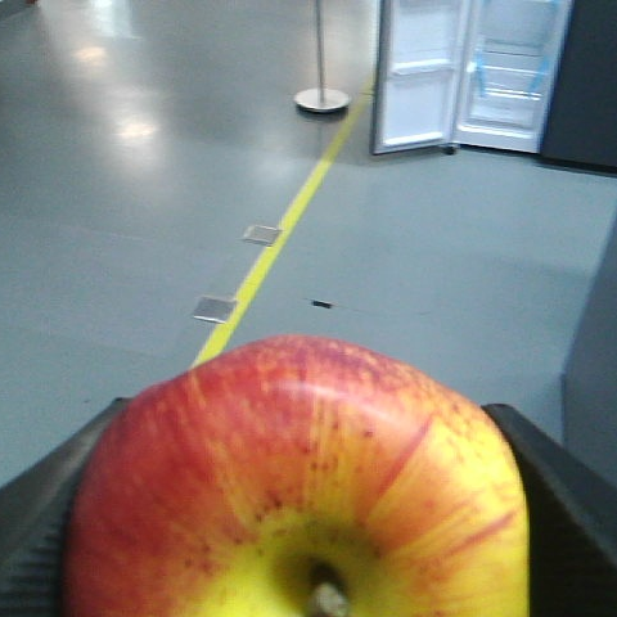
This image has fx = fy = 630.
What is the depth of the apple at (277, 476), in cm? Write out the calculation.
Physical span ≈ 6.3 cm
Endpoints: (84, 476), (518, 476)
Span in pixels = 518 − 84 = 434 px
Distance = focal length × physical span ÷ span in pixels = 630 × 6.3 ÷ 434 = 9.1 cm
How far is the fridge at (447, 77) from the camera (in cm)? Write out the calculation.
Physical span ≈ 74.4 cm
Endpoints: (375, 77), (553, 77)
Span in pixels = 553 − 375 = 178 px
Distance = focal length × physical span ÷ span in pixels = 630 × 74.4 ÷ 178 = 263.3 cm
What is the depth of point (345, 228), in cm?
232.9
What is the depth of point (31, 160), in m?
2.741
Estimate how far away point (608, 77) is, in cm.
245.6
